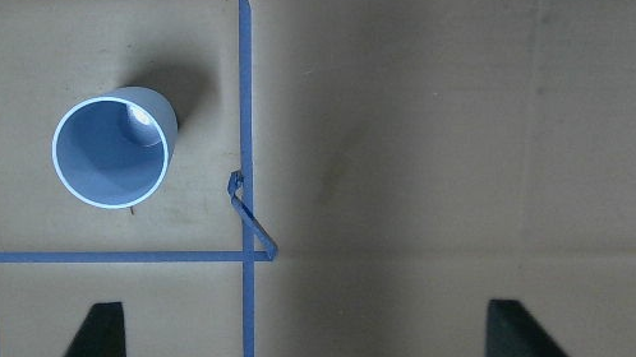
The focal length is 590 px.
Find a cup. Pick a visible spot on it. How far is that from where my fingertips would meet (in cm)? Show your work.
Where the fingertips would meet: at (308, 307), depth ≈ 16.0 cm
Cup: at (113, 143), depth ≈ 48.2 cm
Ahead = object depth - fingertip depth = 48.2 - 16.0 = 32.2 cm
Right of the fingertips ≈ -13.6 cm
Down from the fingertips ≈ -1.7 cm
Distance = √(ahead² + right² + down²) = √(32.2² + (-13.6)² + (-1.7)²) = 35.0 cm
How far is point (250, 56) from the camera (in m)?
0.487
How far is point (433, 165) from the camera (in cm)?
50.2
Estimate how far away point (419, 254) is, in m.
0.519
